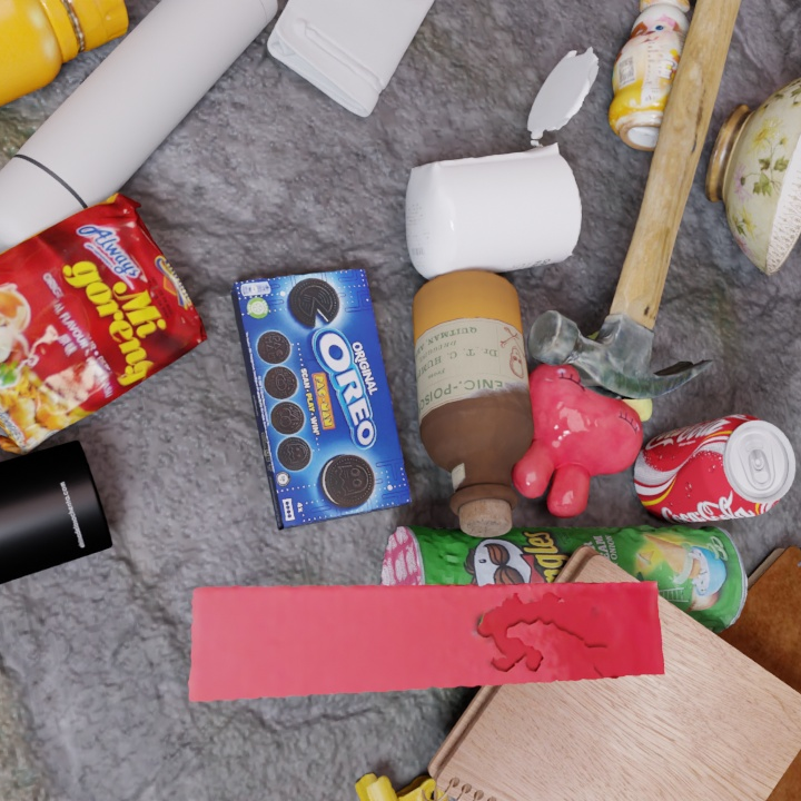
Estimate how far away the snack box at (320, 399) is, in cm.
61.9
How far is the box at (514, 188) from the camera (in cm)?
65.2
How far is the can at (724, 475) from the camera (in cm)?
66.3
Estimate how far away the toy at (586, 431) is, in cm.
66.8
